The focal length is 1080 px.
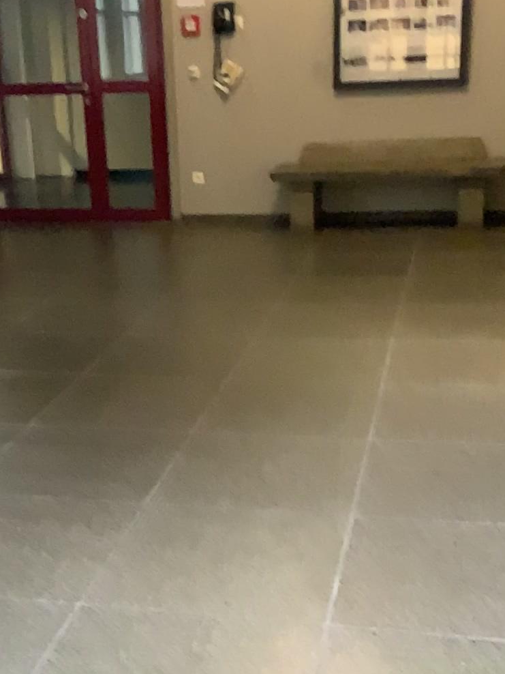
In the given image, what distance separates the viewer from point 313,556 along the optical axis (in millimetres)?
3158

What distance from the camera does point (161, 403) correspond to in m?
4.43

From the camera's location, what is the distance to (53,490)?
3.65 metres

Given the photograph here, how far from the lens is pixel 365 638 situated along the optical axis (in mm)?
2727

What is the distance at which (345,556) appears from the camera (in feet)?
10.3

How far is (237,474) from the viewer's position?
12.3 feet

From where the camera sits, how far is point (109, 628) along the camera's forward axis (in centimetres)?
280

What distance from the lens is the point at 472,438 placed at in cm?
399
